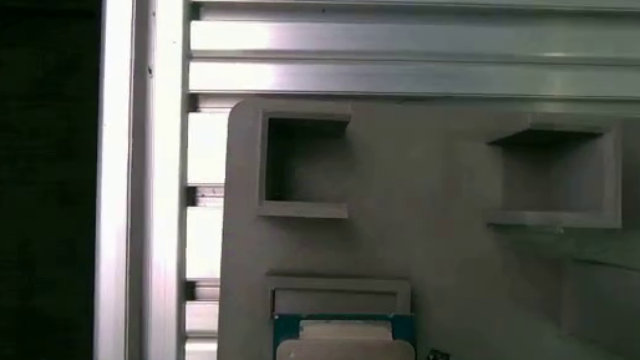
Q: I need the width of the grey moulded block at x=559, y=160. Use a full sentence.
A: The grey moulded block at x=559, y=160 measures 0.047 metres across.
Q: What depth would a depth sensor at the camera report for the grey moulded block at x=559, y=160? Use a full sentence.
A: The depth of the grey moulded block at x=559, y=160 is 0.197 metres.
